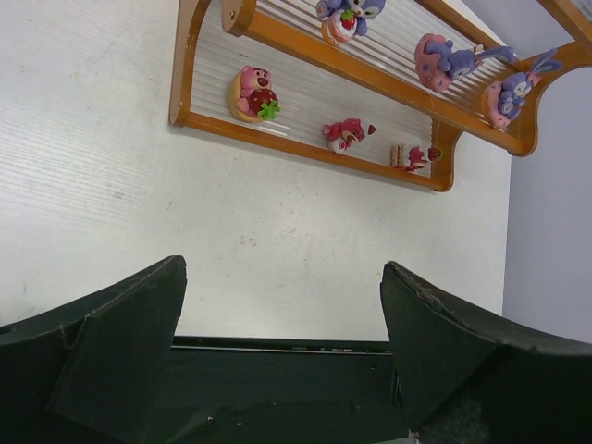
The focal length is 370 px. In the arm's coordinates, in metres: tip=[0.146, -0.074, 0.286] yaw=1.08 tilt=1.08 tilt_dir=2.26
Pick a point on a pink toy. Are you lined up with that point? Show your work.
Pink toy: pixel (350, 131)
Going straight down, the gripper lands at: (136, 256)
Offset right in the picture ~ 0.250 m
Offset up in the picture ~ 0.165 m
Picture right, in the arm's axes = (cos(yaw), sin(yaw)) = (cos(1.08), sin(1.08)) = (0.471, 0.882)
Picture up, in the arm's axes = (-sin(yaw), cos(yaw)) = (-0.882, 0.471)
Move = offset right * picture right + offset up * picture up = 0.250 * (0.471, 0.882) + 0.165 * (-0.882, 0.471) = (-0.028, 0.298) m
Target = tip + move = (0.146, -0.074) + (-0.028, 0.298) = (0.118, 0.224) m
Distance to move = sqrt((-0.028)**2 + 0.298**2) = 0.299 m
Lined up (within 0.02 m)? 0.299 >= 0.02, so no
